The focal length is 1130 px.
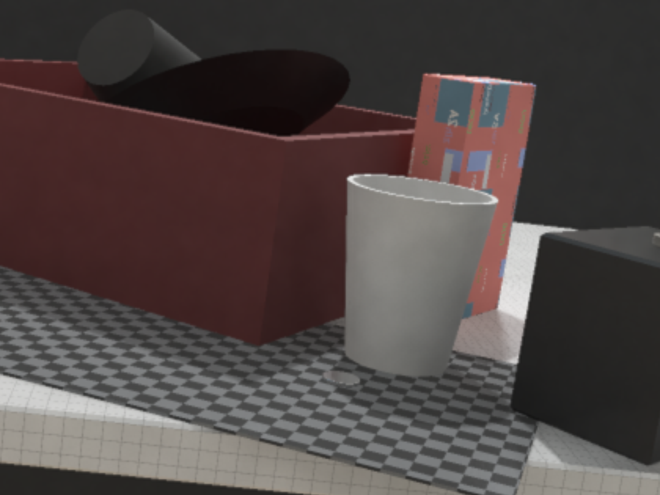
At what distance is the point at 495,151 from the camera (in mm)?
779

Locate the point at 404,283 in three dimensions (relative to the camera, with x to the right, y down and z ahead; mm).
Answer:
(40, 20, 626)

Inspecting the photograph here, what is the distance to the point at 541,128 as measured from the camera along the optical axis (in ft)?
4.07

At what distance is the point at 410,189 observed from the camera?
2.267ft

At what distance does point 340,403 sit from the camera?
0.58 m

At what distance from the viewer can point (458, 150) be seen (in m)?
0.74

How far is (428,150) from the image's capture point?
2.466 feet

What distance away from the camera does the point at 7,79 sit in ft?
3.17

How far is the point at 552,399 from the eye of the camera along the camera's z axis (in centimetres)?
59.2

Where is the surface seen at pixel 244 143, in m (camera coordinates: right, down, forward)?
(-0.049, -0.059, 0.645)

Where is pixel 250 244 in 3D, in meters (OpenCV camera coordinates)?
(-0.045, -0.002, 0.651)

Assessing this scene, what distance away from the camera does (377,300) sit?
634 millimetres
